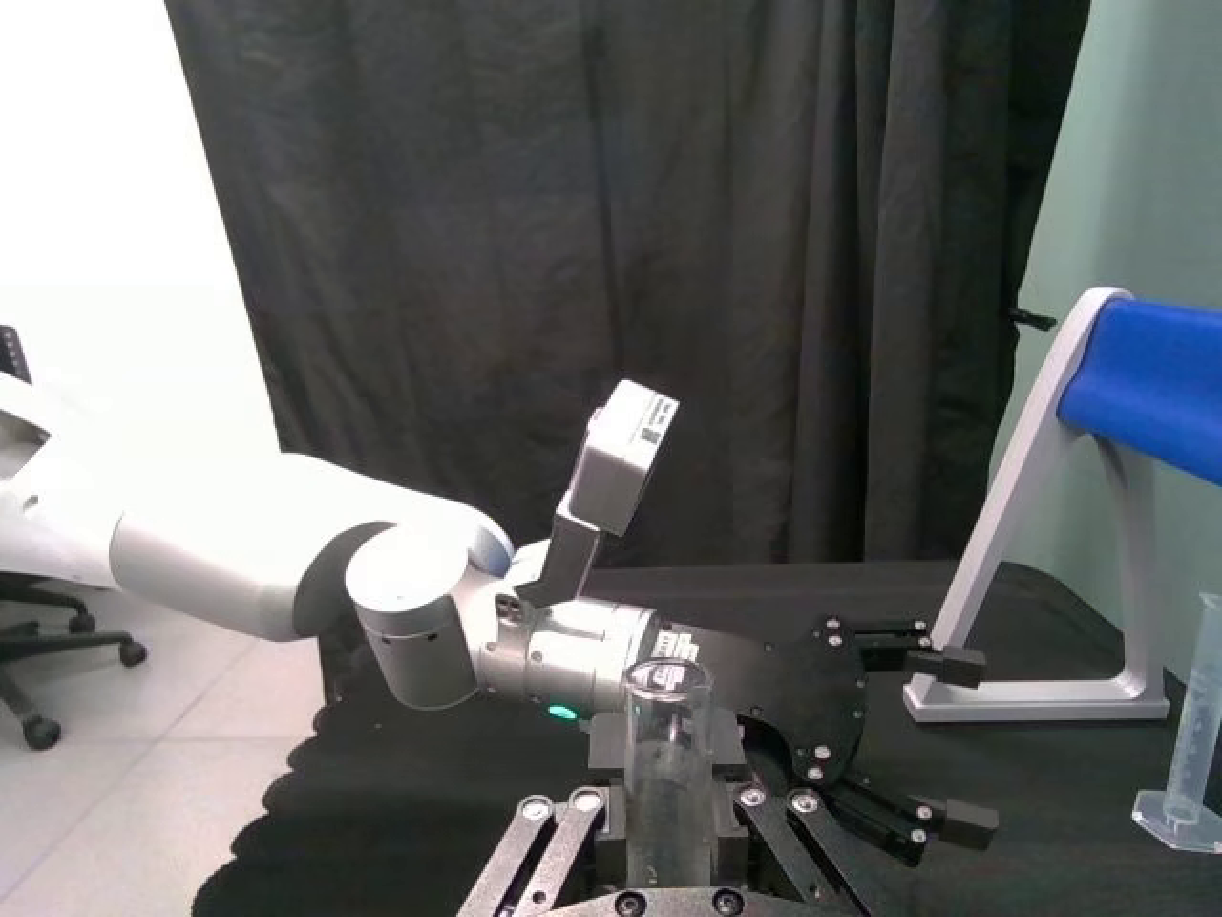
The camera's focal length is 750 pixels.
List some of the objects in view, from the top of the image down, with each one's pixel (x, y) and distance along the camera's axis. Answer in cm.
black curtain: [455, 226]; 118.5 cm
black office chair: [20, 640]; 186.3 cm

